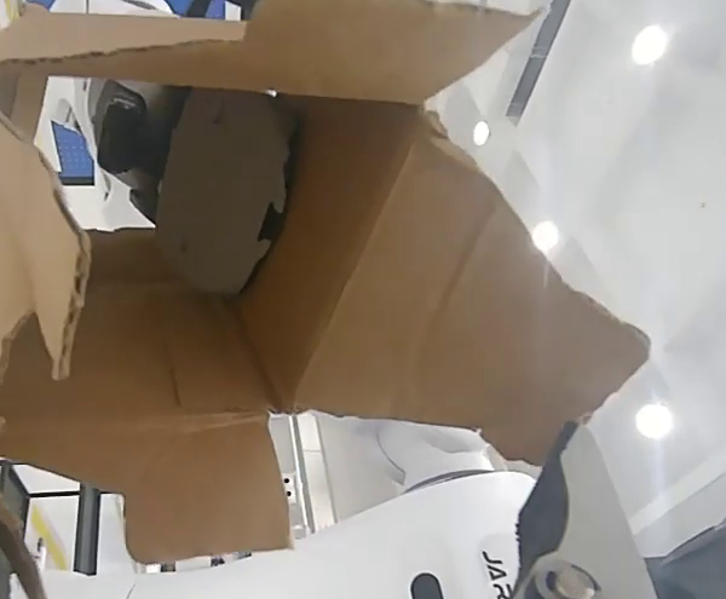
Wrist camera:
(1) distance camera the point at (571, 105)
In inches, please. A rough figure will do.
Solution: 201 inches.
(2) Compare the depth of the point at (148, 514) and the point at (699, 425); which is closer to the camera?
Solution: The point at (148, 514).
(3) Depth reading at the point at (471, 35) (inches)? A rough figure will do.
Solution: 4 inches.
